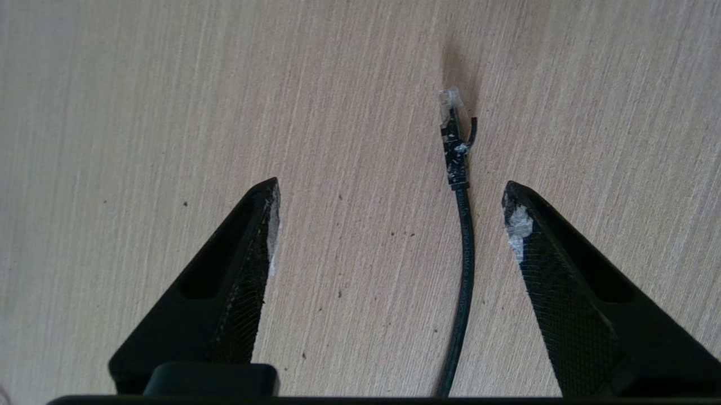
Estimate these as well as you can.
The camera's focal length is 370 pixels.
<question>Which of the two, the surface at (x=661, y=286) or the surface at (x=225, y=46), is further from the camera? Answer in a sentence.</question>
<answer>For the surface at (x=661, y=286) versus the surface at (x=225, y=46), the deeper object is the surface at (x=225, y=46).</answer>
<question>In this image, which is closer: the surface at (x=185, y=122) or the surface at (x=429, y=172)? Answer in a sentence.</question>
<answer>Of the surface at (x=185, y=122) and the surface at (x=429, y=172), the lower depth value goes to the surface at (x=429, y=172).</answer>
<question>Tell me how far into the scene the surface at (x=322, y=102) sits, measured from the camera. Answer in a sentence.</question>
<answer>Measured from the camera, the surface at (x=322, y=102) is 0.177 m away.</answer>
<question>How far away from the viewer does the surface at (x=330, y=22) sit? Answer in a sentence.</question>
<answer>From the lens, the surface at (x=330, y=22) is about 0.173 m away.</answer>
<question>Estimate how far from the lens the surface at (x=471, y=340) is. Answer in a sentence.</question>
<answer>The range from the camera to the surface at (x=471, y=340) is 0.171 m.</answer>
